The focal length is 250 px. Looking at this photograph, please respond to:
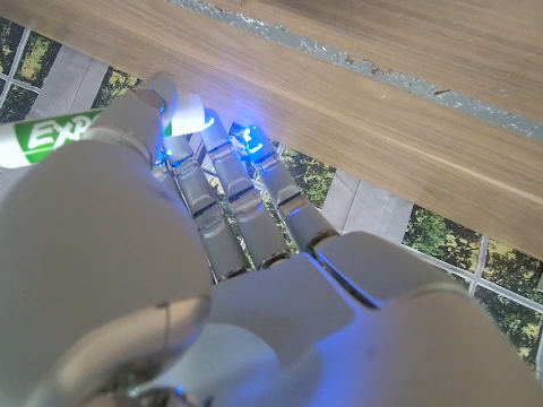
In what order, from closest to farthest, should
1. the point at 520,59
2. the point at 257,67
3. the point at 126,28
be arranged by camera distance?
the point at 520,59, the point at 257,67, the point at 126,28

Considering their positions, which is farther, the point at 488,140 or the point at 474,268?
the point at 474,268

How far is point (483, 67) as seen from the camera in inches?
8.60

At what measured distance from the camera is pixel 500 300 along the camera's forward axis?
1.635 ft

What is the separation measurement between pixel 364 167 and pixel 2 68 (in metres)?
0.882

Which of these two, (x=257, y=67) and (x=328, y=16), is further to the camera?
(x=257, y=67)

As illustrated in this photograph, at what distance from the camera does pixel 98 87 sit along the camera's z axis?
1.774ft

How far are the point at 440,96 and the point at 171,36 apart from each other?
0.324m

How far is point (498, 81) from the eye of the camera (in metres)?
0.226

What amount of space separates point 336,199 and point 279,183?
0.392 m

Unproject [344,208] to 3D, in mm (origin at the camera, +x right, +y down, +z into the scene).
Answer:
(133, 10, 511)

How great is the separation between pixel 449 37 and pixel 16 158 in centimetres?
27.5

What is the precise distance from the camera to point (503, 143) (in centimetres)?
28.3

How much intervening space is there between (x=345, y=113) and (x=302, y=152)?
0.180 metres

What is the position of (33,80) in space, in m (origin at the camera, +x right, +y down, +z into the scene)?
(-0.589, -0.281, 0.546)

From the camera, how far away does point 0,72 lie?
0.548 meters

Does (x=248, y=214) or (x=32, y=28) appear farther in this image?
(x=32, y=28)

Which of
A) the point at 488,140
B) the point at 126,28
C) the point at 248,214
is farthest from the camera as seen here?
the point at 126,28

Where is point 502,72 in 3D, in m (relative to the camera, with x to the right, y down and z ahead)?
(0.165, -0.087, 0.218)

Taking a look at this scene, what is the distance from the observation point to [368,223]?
0.508 metres

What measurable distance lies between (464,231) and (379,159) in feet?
0.756

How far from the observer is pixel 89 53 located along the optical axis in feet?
1.702

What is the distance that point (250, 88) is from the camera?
380 millimetres
